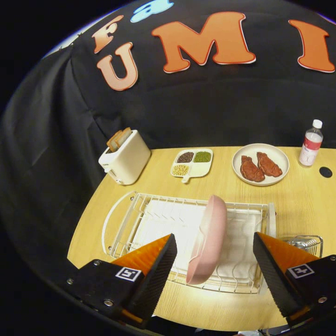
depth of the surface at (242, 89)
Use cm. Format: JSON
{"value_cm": 42.5}

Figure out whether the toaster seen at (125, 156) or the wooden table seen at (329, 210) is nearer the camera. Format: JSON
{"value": "wooden table"}

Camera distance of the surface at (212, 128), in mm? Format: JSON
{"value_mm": 625}

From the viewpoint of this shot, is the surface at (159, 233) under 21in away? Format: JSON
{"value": true}

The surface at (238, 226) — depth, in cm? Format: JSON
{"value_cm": 32.6}

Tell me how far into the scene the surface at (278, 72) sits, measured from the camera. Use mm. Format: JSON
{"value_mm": 303}

